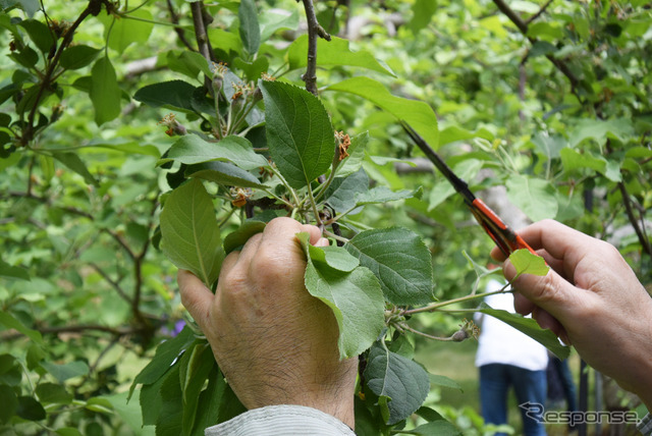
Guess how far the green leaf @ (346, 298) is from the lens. Around 43.2 centimetres.
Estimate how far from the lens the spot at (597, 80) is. 87.7 centimetres from the camera.
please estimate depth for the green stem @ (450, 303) Roughly 49.5 centimetres from the viewpoint.
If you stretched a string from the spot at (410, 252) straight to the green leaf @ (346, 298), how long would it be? It's about 5.2 centimetres.
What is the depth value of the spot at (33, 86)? Around 59.1 centimetres.
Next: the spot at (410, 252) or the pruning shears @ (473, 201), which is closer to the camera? The spot at (410, 252), I think.
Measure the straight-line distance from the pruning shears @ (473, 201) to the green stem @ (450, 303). About 12.3 centimetres, straight-line.
